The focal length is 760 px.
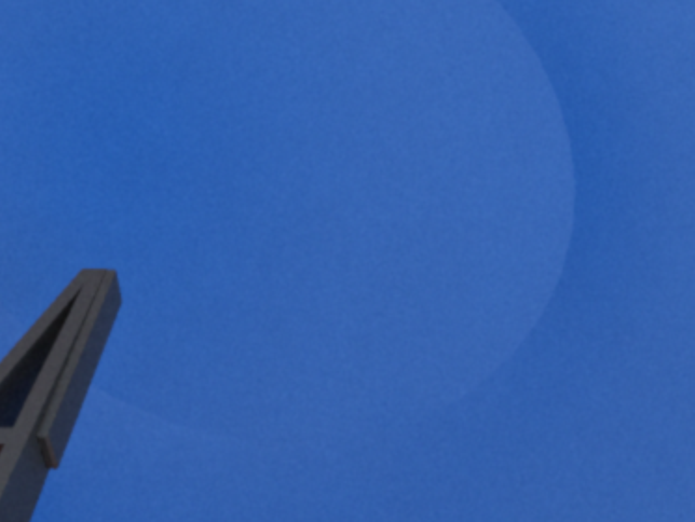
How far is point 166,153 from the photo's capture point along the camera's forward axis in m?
0.150

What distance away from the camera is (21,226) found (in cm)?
13.8

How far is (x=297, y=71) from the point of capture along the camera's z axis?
166mm

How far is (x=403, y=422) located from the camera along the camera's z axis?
0.145m

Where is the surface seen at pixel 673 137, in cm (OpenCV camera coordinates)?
(7.8, -3.0, 18.0)

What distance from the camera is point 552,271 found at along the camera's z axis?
6.53 inches

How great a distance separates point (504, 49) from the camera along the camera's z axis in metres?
0.185

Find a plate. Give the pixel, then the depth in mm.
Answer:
(289, 191), 155 mm

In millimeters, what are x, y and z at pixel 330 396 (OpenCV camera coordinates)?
(-3, 25, 143)

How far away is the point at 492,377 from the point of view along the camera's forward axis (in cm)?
15.3

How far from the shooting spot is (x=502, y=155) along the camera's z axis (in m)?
0.173
